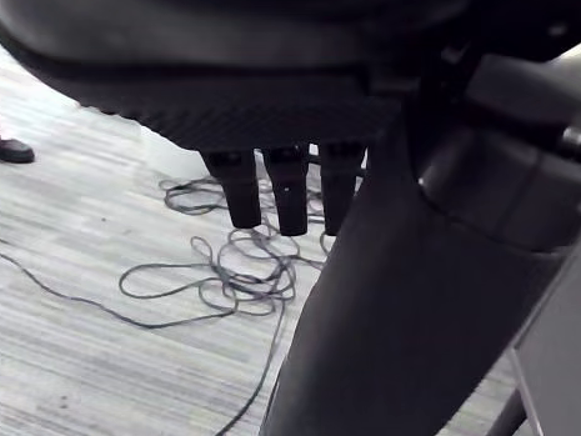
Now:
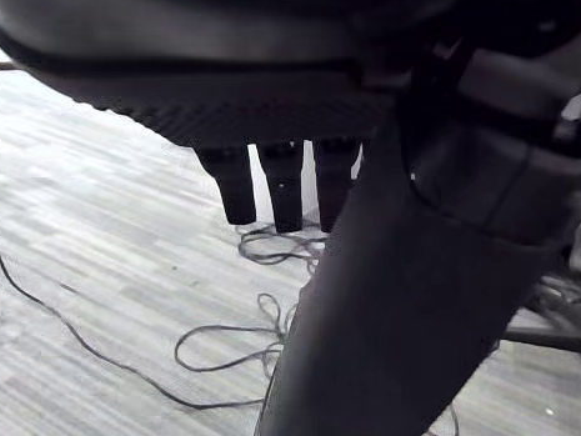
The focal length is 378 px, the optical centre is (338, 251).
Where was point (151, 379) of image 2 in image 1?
[102, 305]
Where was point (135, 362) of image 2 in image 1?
[83, 295]
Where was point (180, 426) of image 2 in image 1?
[136, 338]
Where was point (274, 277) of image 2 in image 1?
[203, 225]
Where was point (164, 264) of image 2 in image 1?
[92, 217]
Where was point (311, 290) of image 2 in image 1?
on the gripper
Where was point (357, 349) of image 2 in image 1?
on the gripper
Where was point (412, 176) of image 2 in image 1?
on the gripper
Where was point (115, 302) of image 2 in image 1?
[50, 250]
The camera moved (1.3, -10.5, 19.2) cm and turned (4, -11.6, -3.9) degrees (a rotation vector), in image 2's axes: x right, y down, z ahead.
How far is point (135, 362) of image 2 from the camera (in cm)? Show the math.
Match in image 1: (83, 295)
Lens distortion: small
With the camera's turn undone = (83, 295) rotated by (-4, 11.6, 3.9) degrees = (178, 303)
Shift in y = 303 − 362 = -59 px
Pixels from centre = 303 − 251 = 52 px
Depth = (focal length × move down − pixels from centre × move ahead) ÷ shift = (378 × (-10.5) − 52 × 19.2) ÷ (-59) = (-3969 − 998.4) ÷ (-59) = -4967.4 ÷ (-59) = 84.2 cm
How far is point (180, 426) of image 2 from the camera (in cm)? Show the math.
Match in image 1: (136, 338)
Lens distortion: small
With the camera's turn undone = (136, 338) rotated by (-4, 11.6, 3.9) degrees = (218, 347)
Shift in y = 347 − 426 = -79 px
Pixels from centre = 347 − 251 = 96 px
Depth = (focal length × move down − pixels from centre × move ahead) ÷ shift = (378 × (-10.5) − 96 × 19.2) ÷ (-79) = (-3969 − 1843.2) ÷ (-79) = -5812.2 ÷ (-79) = 73.6 cm
